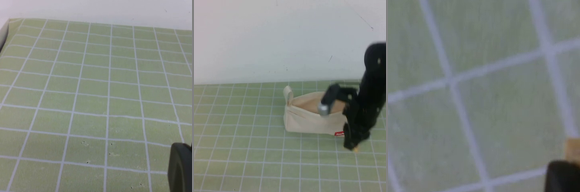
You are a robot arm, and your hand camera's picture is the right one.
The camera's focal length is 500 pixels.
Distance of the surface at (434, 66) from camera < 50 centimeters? yes
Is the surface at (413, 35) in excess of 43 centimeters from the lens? no
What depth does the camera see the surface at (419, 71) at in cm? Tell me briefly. 21.7 centimeters from the camera.
